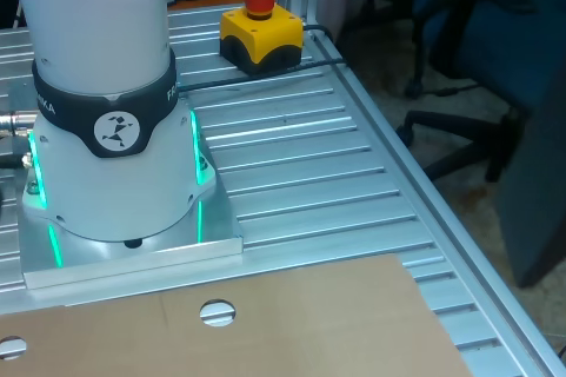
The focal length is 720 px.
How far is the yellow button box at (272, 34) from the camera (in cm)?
91.1
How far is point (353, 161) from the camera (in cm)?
79.0
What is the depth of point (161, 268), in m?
0.666
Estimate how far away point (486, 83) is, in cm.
167.1
